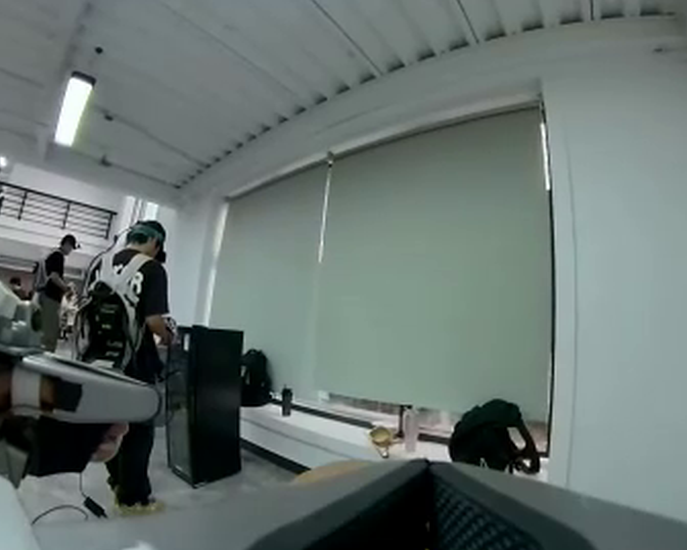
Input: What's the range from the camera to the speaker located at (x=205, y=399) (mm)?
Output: The speaker located at (x=205, y=399) sits about 1926 millimetres away.
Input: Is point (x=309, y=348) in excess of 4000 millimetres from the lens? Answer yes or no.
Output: No.
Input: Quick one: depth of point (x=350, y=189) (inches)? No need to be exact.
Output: Maybe 96 inches.
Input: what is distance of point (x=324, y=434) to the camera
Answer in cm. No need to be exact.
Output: I'd say 193 centimetres.
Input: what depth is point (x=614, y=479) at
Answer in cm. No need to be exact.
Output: Roughly 79 centimetres.
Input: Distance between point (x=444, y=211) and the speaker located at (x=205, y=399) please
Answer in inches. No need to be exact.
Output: 76 inches
